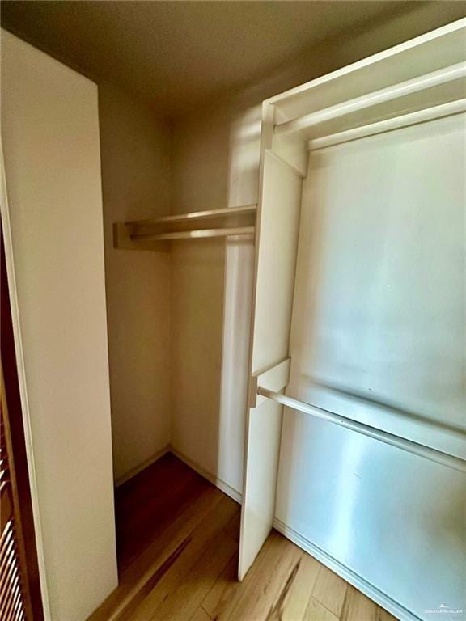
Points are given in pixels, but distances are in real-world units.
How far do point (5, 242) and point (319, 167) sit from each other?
132 centimetres

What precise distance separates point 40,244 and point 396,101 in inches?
55.0

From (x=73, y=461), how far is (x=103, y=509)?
35 cm

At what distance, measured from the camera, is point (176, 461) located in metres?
2.24

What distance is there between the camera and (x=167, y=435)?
230cm

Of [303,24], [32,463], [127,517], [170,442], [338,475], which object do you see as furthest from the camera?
[170,442]

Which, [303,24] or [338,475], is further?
[338,475]

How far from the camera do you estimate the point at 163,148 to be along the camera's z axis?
1.91 m

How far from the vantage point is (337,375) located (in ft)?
4.39

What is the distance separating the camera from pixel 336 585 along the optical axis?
1394 mm

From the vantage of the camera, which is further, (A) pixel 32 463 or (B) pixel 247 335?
(B) pixel 247 335

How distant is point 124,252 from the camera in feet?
5.78

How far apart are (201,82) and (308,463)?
2.26 m

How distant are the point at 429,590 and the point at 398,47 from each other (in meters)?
2.16

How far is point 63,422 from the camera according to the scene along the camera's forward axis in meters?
1.02

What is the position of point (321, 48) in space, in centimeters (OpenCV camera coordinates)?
(42, -124, 124)

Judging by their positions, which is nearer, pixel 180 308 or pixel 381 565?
pixel 381 565

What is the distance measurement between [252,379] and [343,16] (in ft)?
5.19

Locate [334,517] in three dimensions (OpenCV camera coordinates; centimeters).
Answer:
(56, 113, 144)

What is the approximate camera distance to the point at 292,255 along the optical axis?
4.54ft

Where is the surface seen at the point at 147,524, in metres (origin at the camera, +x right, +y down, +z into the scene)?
(-0.55, 1.38, 1.69)

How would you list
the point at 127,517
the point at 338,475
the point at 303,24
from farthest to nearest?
the point at 127,517, the point at 338,475, the point at 303,24

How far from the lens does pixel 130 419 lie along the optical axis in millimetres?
1962
